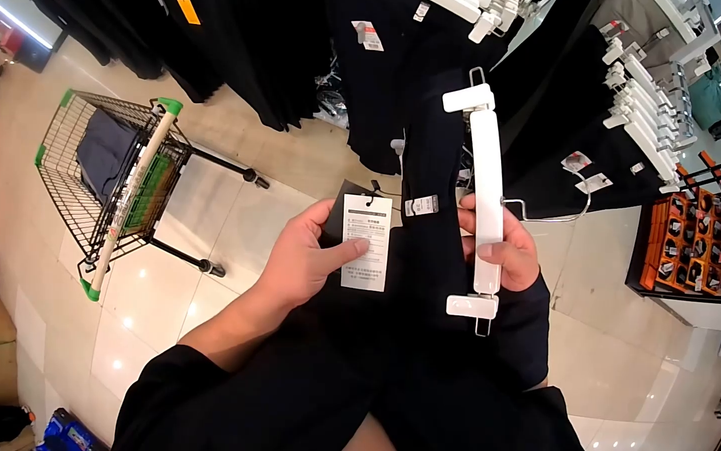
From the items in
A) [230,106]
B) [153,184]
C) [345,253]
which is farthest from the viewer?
[230,106]

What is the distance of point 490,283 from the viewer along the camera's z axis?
31.4 centimetres

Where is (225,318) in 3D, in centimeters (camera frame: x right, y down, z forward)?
(-15.9, 11.3, 33.2)

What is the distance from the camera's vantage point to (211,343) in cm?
32.5

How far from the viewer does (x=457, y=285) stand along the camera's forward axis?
33.9cm

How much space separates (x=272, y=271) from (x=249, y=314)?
0.060 m

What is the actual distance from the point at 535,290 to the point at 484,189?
5.25 inches

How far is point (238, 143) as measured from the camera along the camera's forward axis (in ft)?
5.088

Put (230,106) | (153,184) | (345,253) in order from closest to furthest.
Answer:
(345,253) → (153,184) → (230,106)

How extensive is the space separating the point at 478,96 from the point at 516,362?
0.332 meters

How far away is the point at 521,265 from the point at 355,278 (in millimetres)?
183

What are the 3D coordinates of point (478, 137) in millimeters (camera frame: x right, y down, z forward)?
(132, -96, 315)

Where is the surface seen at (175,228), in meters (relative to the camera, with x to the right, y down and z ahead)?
(-0.956, 0.028, 1.393)

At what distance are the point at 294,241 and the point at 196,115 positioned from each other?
1.667m

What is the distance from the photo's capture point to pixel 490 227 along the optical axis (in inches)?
12.37

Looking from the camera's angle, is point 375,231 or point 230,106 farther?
point 230,106

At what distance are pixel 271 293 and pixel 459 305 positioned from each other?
21.2 centimetres

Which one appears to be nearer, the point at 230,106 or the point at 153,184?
the point at 153,184

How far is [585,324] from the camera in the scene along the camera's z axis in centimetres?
146.0

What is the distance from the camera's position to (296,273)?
314mm

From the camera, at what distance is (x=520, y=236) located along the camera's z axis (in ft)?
1.008

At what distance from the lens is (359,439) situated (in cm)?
19.3
